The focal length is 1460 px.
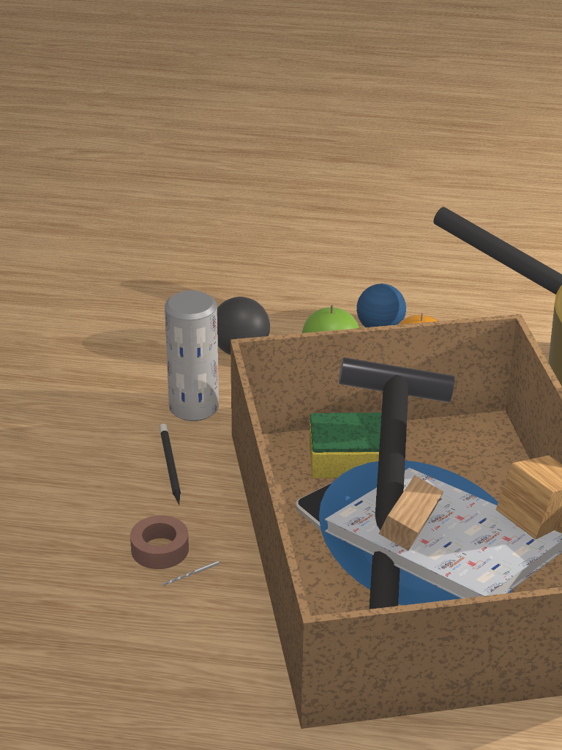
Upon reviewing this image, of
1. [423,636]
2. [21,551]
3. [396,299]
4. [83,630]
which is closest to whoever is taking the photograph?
[423,636]

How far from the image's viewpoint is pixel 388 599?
4.070ft

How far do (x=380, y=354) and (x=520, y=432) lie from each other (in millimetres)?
169

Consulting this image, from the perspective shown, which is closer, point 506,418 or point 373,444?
point 373,444

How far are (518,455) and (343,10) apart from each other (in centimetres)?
123.7

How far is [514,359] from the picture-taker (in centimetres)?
150.8

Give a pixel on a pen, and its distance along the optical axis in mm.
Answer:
(170,462), 1470 mm

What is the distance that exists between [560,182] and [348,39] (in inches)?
22.16

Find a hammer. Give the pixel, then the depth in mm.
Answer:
(391, 447), 1356 mm

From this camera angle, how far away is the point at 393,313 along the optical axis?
1.646 metres

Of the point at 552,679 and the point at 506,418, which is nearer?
the point at 552,679

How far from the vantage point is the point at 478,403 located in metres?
1.543

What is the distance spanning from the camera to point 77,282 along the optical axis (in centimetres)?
176.6

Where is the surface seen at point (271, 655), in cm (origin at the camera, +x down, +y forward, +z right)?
(24.3, 126.5, -0.9)

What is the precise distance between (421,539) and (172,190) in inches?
32.67

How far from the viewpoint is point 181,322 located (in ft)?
4.808

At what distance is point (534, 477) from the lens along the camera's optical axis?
1.270m

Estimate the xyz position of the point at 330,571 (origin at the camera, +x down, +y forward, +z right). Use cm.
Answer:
(18.1, 134.8, 4.6)

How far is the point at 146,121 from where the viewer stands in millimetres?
2135
